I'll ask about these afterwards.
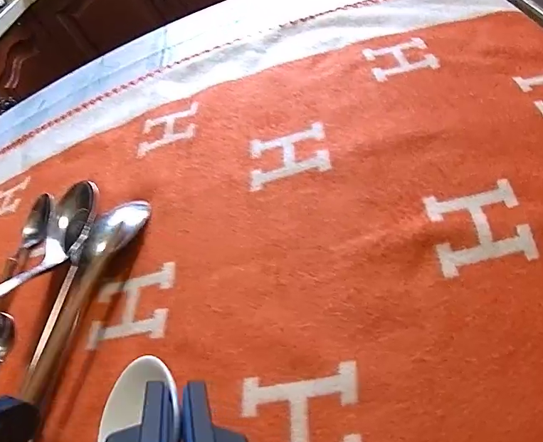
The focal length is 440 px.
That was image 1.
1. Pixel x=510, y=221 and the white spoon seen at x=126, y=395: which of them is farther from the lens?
Pixel x=510, y=221
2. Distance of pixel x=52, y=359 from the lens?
200 mm
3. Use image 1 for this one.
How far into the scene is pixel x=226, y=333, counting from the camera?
184 mm
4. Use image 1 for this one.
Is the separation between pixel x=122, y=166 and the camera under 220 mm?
No
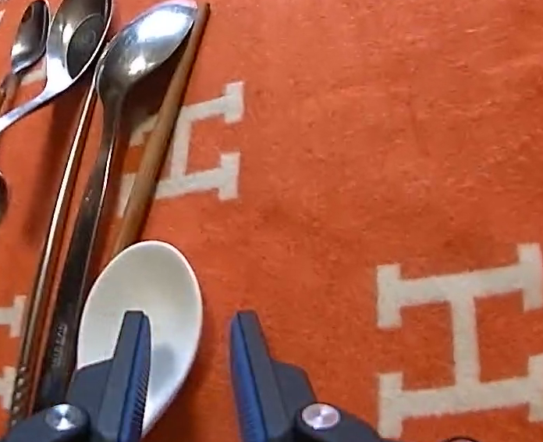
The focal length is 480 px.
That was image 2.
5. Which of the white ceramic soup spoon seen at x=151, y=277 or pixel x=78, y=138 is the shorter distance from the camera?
The white ceramic soup spoon seen at x=151, y=277
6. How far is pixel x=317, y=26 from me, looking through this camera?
160 mm
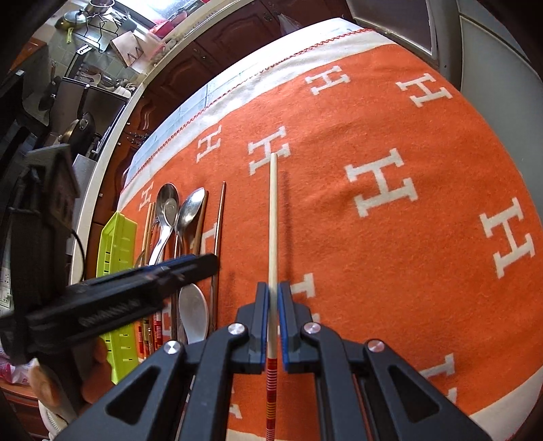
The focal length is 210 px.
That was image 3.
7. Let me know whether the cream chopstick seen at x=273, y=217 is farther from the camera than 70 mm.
Yes
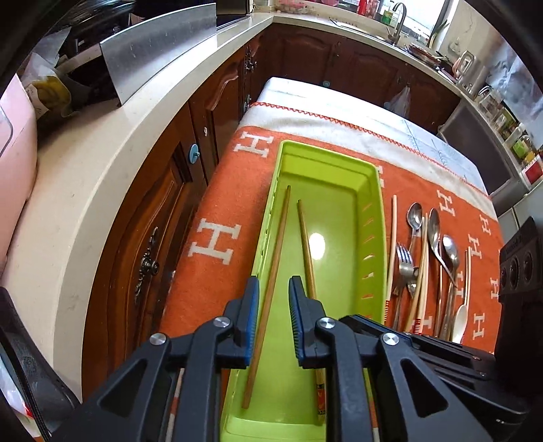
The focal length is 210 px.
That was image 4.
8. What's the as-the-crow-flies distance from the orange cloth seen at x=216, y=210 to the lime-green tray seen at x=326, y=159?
138 mm
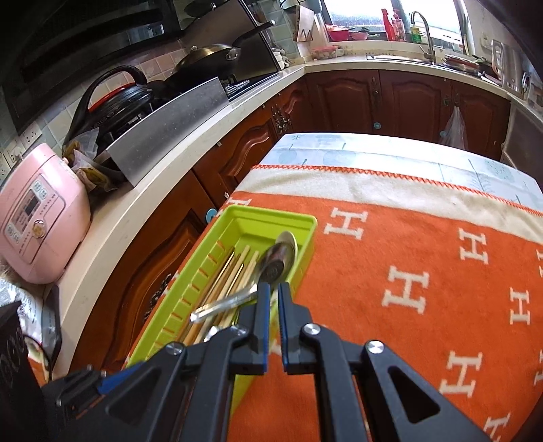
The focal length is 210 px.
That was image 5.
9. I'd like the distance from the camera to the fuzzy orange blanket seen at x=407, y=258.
188 mm
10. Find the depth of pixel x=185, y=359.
65 mm
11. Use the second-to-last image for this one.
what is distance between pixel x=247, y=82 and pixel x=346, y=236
631 mm
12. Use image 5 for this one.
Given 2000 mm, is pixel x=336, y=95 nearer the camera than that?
Yes
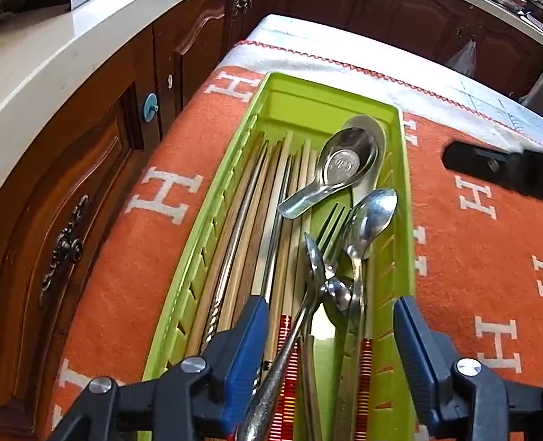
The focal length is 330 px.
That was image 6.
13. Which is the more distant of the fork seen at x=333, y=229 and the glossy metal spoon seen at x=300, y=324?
The fork
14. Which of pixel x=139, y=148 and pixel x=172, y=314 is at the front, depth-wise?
Pixel x=172, y=314
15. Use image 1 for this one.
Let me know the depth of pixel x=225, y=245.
218 mm
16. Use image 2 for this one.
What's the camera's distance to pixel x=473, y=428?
103 mm
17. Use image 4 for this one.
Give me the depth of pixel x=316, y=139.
291 mm
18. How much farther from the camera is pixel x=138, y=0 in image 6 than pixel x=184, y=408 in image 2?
95 mm
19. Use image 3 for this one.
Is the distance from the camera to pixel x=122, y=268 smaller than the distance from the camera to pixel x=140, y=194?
Yes
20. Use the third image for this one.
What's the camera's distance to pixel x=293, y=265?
151 mm
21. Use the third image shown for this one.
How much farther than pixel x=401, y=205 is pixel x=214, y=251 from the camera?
74 mm
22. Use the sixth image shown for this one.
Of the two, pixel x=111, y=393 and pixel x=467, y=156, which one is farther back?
Pixel x=467, y=156
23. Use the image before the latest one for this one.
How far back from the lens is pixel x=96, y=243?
229 mm
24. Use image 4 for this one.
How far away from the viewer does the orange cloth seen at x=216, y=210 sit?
223 mm
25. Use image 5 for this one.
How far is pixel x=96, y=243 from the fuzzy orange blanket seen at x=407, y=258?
412 mm
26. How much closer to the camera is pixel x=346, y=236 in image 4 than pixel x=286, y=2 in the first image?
185 mm
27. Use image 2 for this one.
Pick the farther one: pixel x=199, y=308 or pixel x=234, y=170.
Pixel x=234, y=170
